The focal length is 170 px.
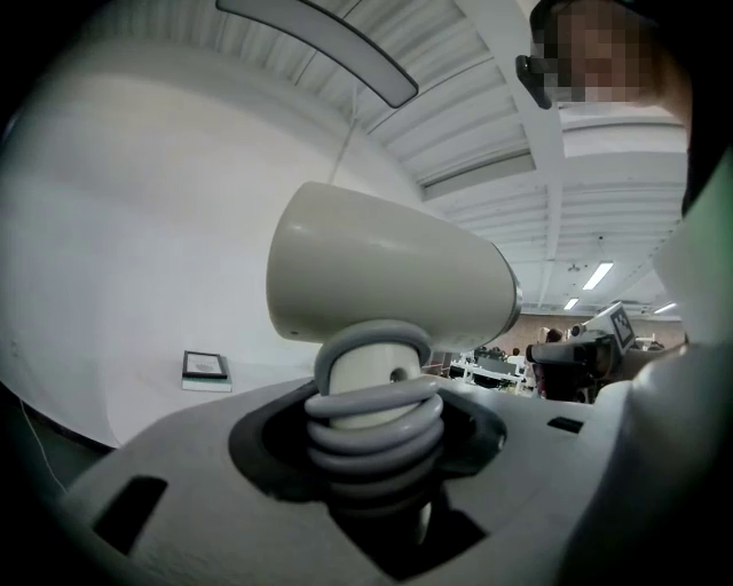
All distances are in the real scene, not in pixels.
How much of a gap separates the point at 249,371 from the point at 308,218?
0.859 metres

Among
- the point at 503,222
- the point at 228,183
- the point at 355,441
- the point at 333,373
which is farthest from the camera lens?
the point at 503,222

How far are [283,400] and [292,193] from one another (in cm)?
106.8

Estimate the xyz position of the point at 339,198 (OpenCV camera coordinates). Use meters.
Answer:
(-0.015, -0.049, 0.084)

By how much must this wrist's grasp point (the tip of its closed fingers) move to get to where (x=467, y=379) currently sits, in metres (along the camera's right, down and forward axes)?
(2.343, 2.014, 3.371)

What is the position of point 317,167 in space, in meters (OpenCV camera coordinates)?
(-0.319, -0.795, 0.944)

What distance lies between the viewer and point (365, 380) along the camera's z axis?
7.0 centimetres

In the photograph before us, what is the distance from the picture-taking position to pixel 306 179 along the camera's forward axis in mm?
902

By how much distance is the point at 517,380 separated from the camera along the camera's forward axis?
2.515 m

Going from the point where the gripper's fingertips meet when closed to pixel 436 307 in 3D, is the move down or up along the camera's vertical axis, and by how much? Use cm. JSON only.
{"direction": "up", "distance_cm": 4.5}

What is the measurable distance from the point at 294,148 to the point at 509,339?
21.526ft

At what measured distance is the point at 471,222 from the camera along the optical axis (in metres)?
2.110

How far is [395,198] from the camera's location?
55.98 inches

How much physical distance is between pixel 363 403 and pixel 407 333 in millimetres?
37

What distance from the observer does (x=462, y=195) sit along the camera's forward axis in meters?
1.485

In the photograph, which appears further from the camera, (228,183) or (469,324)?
(228,183)

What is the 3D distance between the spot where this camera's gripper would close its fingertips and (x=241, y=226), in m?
0.937

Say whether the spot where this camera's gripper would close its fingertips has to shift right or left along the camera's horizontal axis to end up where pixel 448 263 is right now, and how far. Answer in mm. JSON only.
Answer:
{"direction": "right", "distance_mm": 34}

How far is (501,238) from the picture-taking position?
2.217 m

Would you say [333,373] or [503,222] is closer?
[333,373]

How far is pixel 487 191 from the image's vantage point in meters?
1.507

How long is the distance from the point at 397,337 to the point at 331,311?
0.110 feet

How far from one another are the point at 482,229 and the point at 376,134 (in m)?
1.918

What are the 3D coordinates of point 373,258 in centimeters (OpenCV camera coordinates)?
(0.3, -1.5, 7.6)

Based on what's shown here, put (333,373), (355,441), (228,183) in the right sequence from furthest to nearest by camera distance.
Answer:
1. (228,183)
2. (333,373)
3. (355,441)

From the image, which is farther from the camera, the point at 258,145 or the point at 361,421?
the point at 258,145

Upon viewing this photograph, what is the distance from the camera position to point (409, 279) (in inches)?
3.16
